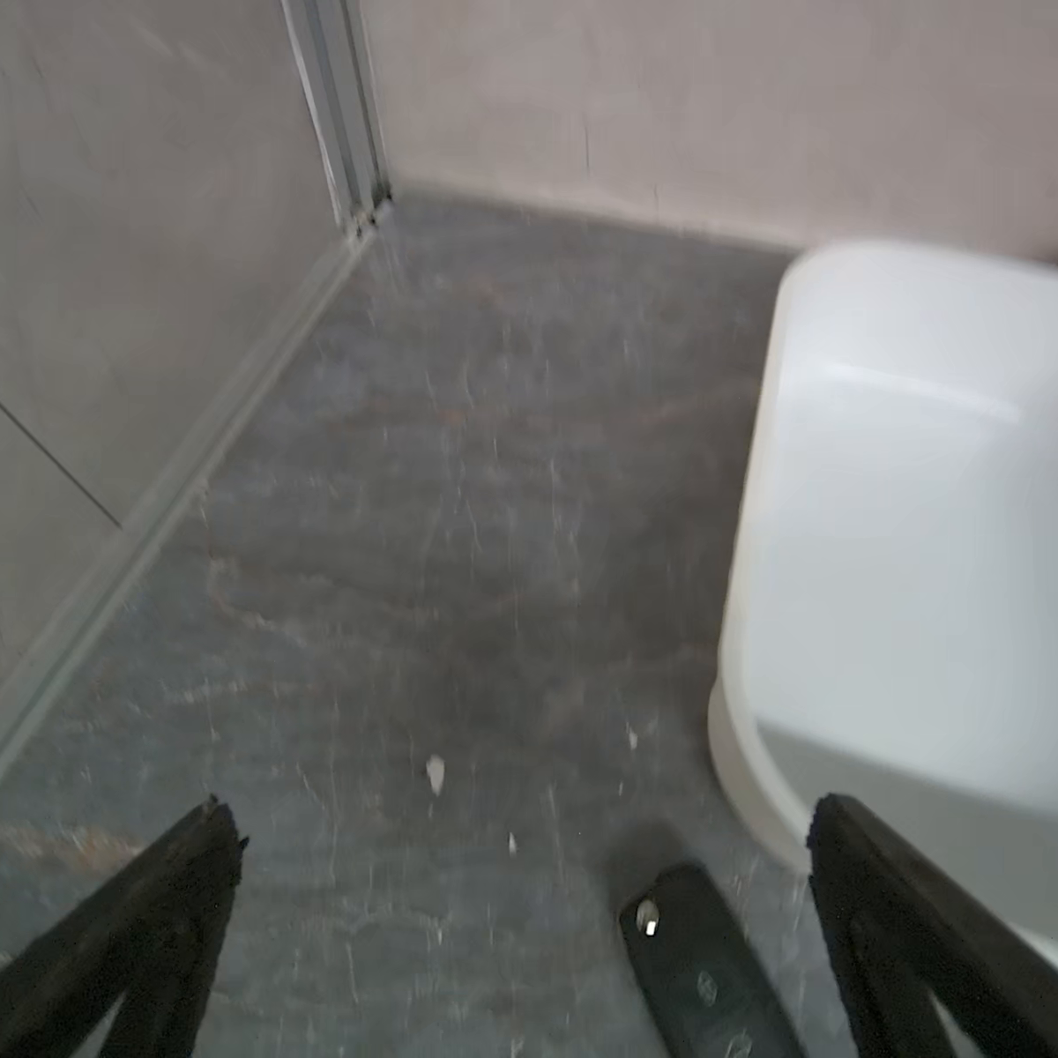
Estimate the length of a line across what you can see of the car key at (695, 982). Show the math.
Real span: about 3.3 cm
Edge pixels: (648, 1006), (754, 954)
Span in pixels = sqrt((754 - 648)^2 + (1006 - 954)^2) = 118 px
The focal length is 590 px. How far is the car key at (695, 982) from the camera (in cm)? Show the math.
Distance = focal length * real span / span in pixels = 590 * 3.3 / 118 = 16.5 cm
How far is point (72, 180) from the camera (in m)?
0.260
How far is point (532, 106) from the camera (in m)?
0.379
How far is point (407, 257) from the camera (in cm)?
38.3
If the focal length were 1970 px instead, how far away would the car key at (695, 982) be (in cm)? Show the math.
Distance = focal length * real span / span in pixels = 1970 * 3.3 / 118 = 55.1 cm
